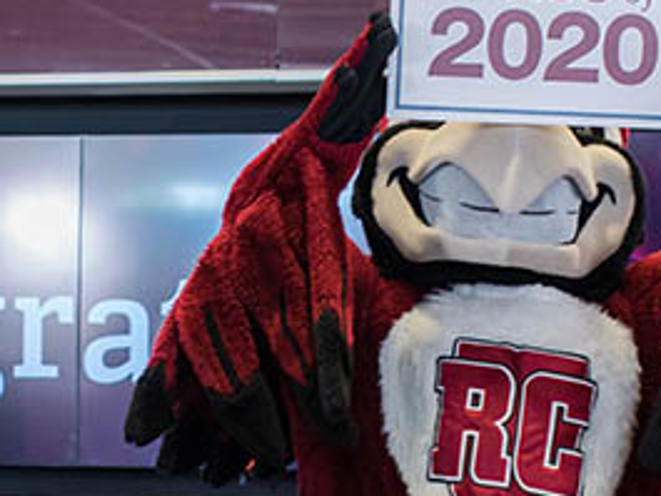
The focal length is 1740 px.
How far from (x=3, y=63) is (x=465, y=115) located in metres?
1.35

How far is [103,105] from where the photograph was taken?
340 centimetres

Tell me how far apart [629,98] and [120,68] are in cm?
132

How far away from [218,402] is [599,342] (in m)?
0.54

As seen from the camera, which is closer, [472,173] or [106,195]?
[472,173]

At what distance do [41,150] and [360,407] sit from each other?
3.82 feet

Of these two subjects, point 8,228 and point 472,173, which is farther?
point 8,228

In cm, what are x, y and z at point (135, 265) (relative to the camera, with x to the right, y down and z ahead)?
(-38, 3, 337)

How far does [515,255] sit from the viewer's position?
8.21 ft

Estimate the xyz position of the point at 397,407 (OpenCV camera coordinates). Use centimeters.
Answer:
(9, 22, 245)

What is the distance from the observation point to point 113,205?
133 inches

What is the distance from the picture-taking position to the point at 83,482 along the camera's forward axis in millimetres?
3363

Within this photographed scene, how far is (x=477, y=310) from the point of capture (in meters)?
2.48

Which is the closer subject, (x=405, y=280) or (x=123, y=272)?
(x=405, y=280)

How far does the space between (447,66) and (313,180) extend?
25 centimetres

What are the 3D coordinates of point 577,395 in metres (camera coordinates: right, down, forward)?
(0.33, 0.20, 2.44)

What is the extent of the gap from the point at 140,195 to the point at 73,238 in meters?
0.16

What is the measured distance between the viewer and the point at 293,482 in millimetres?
3300

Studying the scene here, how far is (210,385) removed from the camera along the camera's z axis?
7.70ft

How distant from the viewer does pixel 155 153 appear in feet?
11.1

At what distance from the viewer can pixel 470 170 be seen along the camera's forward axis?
99.0 inches
